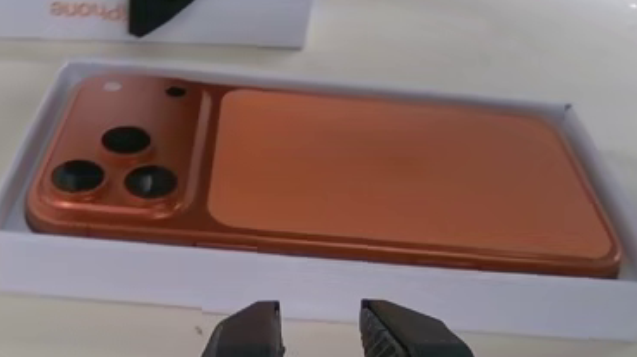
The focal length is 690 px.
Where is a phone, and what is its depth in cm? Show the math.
Location: (156, 157)
Edge pixels: (49, 149), (596, 197)
Size in the image = √((596 − 49)² + (197 − 149)²) = 549 px
Physical size ≈ 16.3 cm
Distance = focal length × physical size / size in the image = 690 × 16.3 / 549 = 20.5 cm
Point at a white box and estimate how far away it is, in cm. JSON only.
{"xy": [37, 264], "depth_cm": 17.5}
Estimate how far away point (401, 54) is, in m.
0.296
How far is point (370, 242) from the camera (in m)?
0.177
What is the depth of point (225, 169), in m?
0.194
